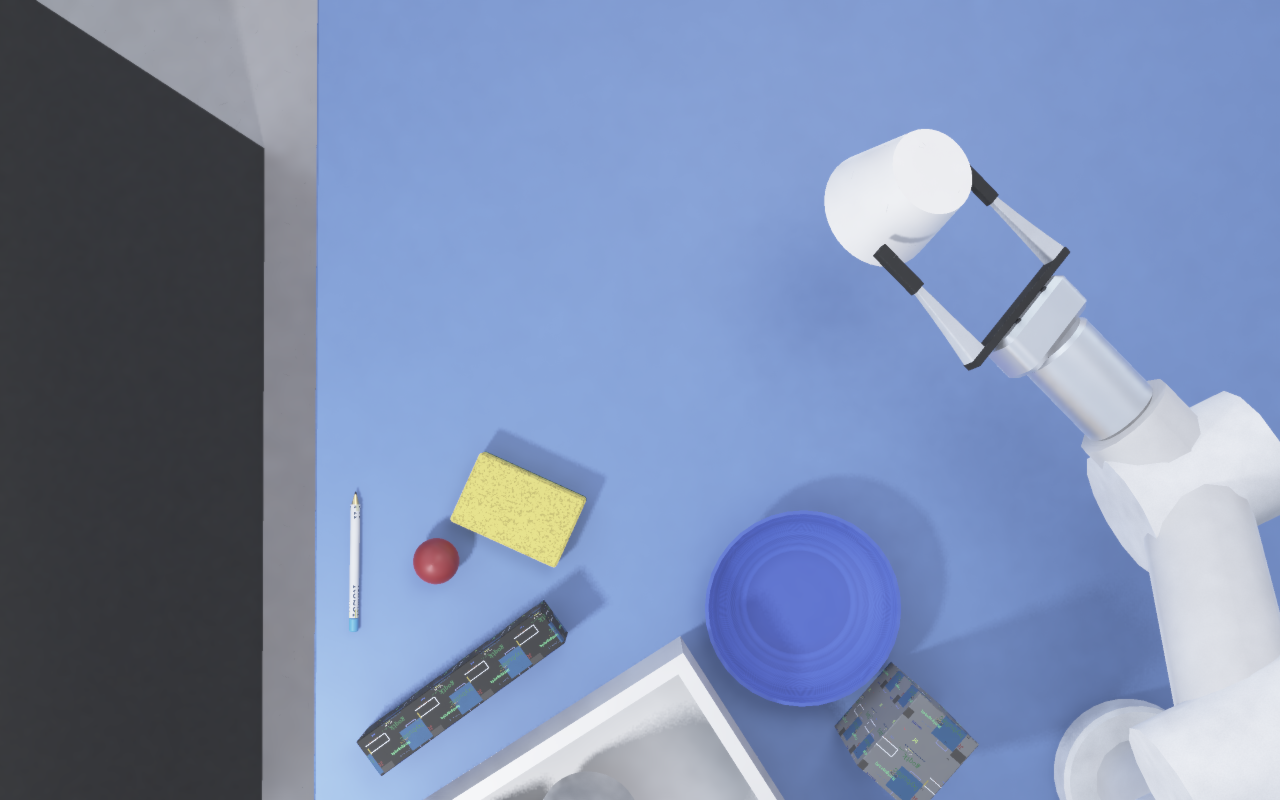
Q: Checking: how far is the pen @ (x=354, y=565) from my camera right now? Tell me briefly.
A: Roughly 45.1 inches from the viewpoint.
Q: Checking: how far is the bowl @ (x=803, y=608) from my camera right now? Tell me briefly.
A: Roughly 45.2 inches from the viewpoint.
Q: Checking: how far is the box @ (x=462, y=688) from my camera right now? Tell me briefly.
A: Roughly 43.5 inches from the viewpoint.
Q: Checking: how far is the cup @ (x=897, y=194) from my camera right now? Tell me briefly.
A: Roughly 34.7 inches from the viewpoint.
Q: Checking: how far is pixel (x=599, y=85) from my camera right now? Tell me briefly.
A: Roughly 45.3 inches from the viewpoint.
